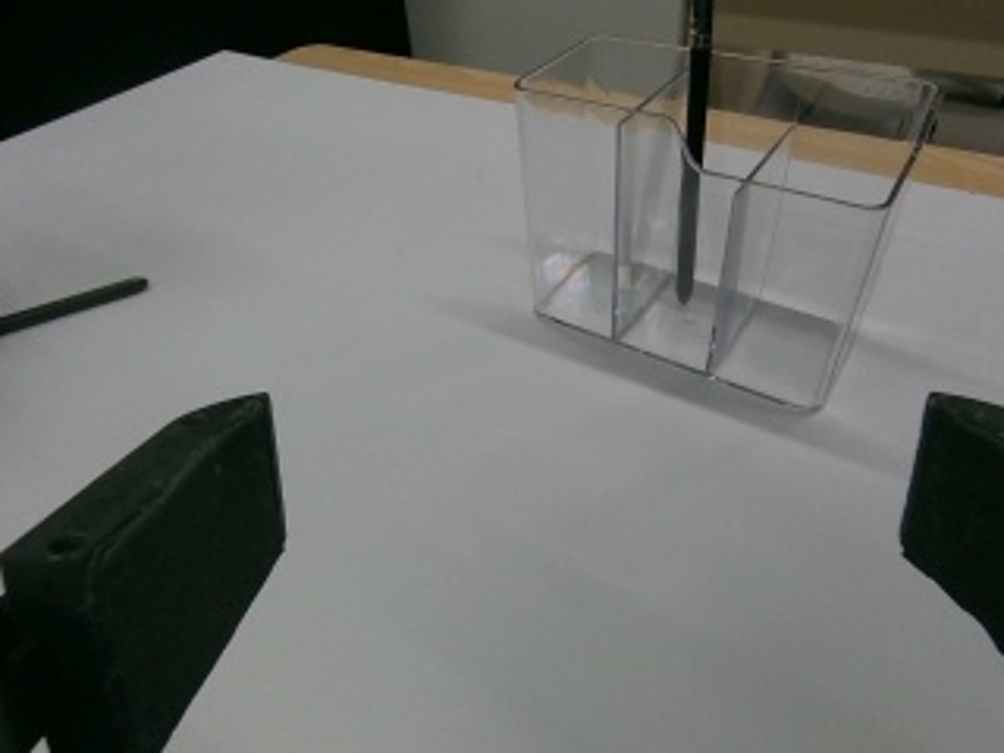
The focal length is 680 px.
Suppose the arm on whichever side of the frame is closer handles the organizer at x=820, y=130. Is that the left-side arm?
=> No.
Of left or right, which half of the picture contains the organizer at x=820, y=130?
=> Right.
